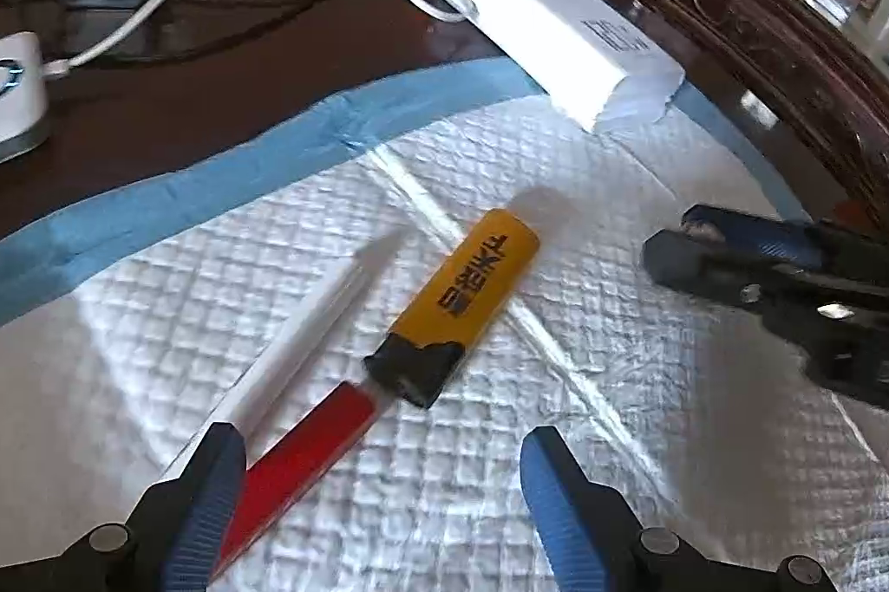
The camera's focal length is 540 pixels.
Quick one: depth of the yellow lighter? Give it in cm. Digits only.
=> 15.7
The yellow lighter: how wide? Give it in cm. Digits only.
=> 2.2
